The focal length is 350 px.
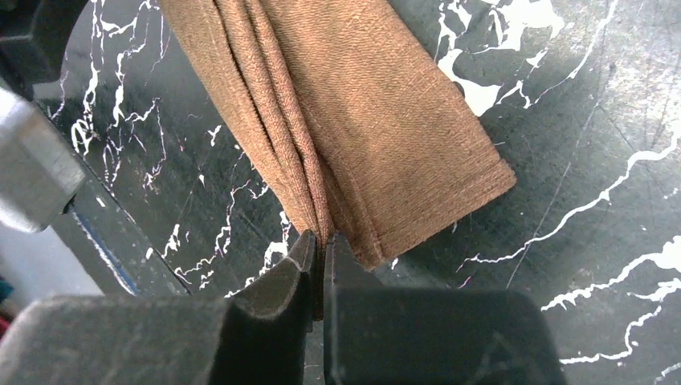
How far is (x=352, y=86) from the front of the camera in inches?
6.14

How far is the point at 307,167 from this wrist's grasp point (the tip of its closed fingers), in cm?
3.1

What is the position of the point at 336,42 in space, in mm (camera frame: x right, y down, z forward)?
(-2, -68, 154)

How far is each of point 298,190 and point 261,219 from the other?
7.0 centimetres

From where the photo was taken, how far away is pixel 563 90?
12.2 centimetres

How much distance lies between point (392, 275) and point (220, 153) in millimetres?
128

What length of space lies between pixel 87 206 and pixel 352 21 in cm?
32.6

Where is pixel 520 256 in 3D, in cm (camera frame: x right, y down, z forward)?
(7.5, 2.5, 14.4)

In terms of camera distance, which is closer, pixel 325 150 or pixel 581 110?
pixel 581 110

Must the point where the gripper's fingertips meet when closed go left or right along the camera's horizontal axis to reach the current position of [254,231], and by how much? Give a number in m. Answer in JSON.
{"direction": "left", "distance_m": 0.047}

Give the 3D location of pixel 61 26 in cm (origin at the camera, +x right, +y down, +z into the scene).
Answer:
(-10.8, -6.5, 13.3)

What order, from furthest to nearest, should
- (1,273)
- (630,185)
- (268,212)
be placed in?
(1,273) → (268,212) → (630,185)

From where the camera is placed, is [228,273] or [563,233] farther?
[228,273]

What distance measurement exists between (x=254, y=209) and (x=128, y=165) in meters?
0.134

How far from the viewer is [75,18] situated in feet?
0.464

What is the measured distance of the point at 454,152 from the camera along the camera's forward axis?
5.66 inches

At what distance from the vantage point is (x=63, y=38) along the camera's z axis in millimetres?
133

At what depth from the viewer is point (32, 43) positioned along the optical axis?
116mm

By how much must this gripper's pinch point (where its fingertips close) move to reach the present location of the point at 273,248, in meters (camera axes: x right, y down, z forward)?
(-0.034, 0.015, 0.067)

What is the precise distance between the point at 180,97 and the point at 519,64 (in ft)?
0.639

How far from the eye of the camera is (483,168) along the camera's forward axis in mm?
140

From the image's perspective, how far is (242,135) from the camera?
0.174 metres

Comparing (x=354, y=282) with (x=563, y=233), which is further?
(x=563, y=233)

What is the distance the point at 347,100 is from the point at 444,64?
0.145 ft

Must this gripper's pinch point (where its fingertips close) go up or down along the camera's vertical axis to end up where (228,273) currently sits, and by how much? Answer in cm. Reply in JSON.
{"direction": "down", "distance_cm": 3.8}

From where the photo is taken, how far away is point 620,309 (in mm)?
131

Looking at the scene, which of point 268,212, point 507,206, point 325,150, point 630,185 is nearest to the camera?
point 630,185
